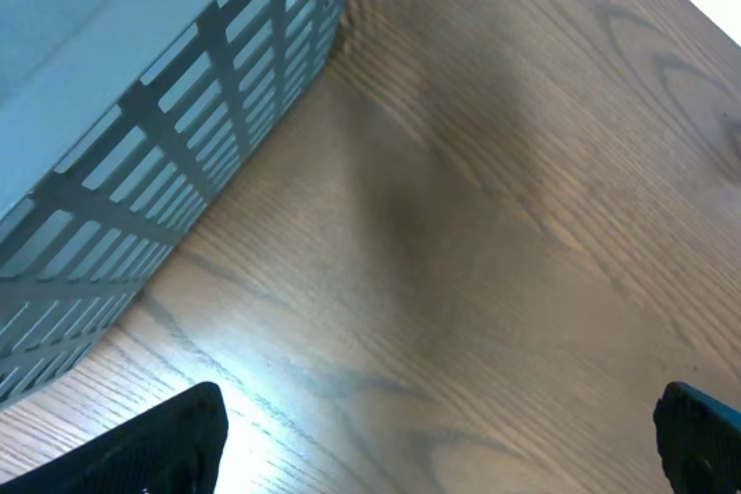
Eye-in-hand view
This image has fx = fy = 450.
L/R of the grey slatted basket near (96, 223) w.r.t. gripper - left
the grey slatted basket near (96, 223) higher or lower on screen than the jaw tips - higher
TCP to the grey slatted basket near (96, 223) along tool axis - 9.9 cm
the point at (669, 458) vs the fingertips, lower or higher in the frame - lower
